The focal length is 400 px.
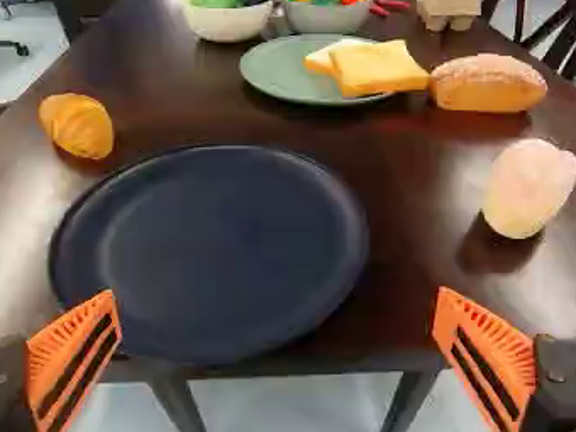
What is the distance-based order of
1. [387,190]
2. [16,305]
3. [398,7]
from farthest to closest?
[398,7], [387,190], [16,305]

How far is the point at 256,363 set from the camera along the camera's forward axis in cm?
26.6

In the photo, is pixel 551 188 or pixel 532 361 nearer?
pixel 532 361

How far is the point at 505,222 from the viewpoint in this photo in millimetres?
342

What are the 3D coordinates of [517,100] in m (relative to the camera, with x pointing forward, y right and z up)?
(0.509, 0.283, 0.142)

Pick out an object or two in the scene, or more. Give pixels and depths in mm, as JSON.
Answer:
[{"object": "green plate", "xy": [278, 70], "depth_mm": 610}, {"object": "empty dark blue plate", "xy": [210, 253], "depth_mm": 319}, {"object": "golden croissant", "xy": [77, 126], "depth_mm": 424}, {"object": "loaf", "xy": [487, 83], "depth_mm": 498}]

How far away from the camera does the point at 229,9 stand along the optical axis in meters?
0.657

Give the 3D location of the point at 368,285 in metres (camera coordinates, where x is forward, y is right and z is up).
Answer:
(0.307, 0.060, -0.052)

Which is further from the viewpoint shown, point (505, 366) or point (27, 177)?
point (27, 177)

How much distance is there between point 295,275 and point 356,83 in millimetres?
312

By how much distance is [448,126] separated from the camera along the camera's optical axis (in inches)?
19.52

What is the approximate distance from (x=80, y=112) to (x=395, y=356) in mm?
394

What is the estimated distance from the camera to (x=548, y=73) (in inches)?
23.98

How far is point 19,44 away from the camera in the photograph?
265.3cm

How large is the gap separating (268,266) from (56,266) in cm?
15.5

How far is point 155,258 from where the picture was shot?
314mm

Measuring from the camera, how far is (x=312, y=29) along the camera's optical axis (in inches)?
27.97

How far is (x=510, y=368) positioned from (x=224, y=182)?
30.5 cm
